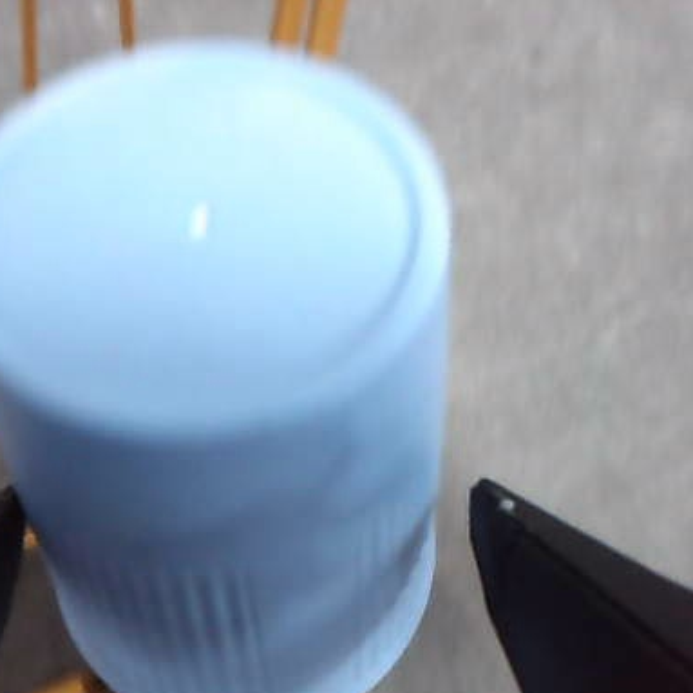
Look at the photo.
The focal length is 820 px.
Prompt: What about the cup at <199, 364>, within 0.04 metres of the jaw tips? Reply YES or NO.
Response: NO

